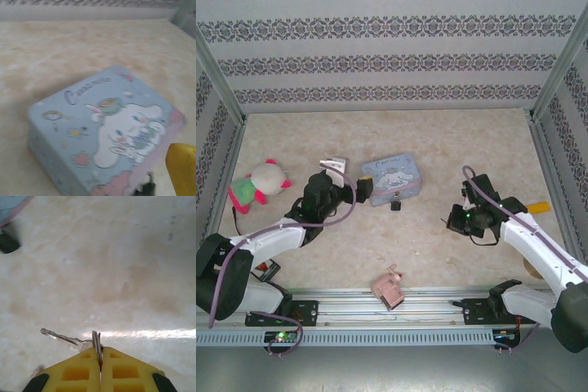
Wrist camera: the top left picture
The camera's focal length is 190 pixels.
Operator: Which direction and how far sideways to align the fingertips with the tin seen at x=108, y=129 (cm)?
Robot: right 3.9 cm
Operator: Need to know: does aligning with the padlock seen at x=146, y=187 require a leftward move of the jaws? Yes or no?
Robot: no
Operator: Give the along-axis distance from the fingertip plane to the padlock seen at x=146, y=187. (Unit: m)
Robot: 0.074 m
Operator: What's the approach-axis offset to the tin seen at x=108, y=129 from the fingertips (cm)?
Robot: 9.6 cm
